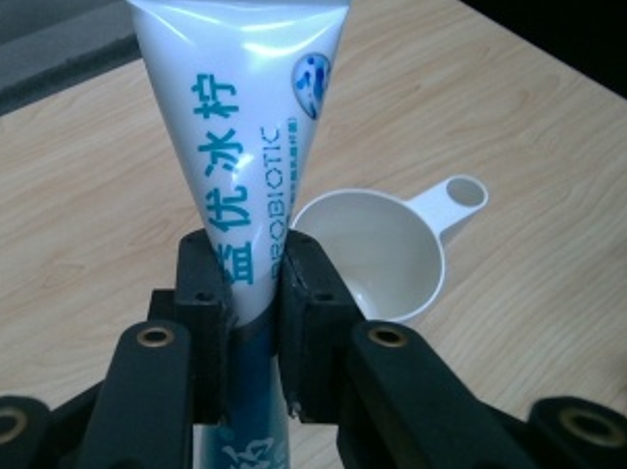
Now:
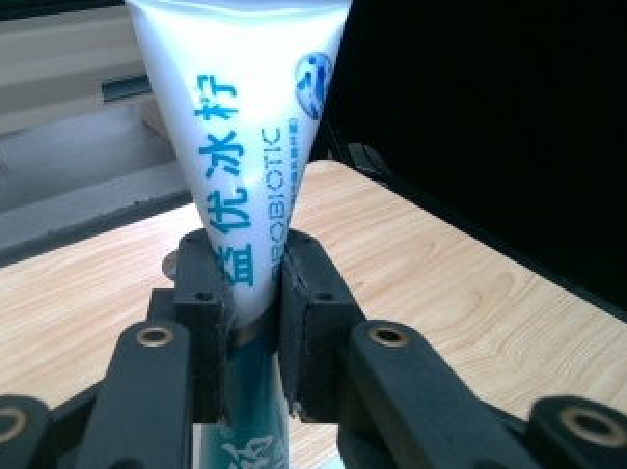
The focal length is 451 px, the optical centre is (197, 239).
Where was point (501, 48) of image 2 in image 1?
out of view
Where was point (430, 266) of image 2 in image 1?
[482, 69]
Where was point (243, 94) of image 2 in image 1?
moved
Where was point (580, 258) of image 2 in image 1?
[614, 72]
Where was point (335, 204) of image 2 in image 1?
[394, 10]
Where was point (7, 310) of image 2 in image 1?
[106, 116]
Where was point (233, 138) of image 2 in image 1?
moved
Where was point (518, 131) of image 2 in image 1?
out of view
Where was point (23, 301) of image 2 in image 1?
[119, 109]
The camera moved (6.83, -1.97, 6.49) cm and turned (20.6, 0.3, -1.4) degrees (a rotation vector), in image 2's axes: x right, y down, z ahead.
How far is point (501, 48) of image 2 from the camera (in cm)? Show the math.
In image 1: out of view, so can't triangulate
Depth by eye ~ 106.4 cm
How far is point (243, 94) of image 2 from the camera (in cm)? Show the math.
In image 1: it moved, so can't triangulate
Depth by eye ~ 7.6 cm
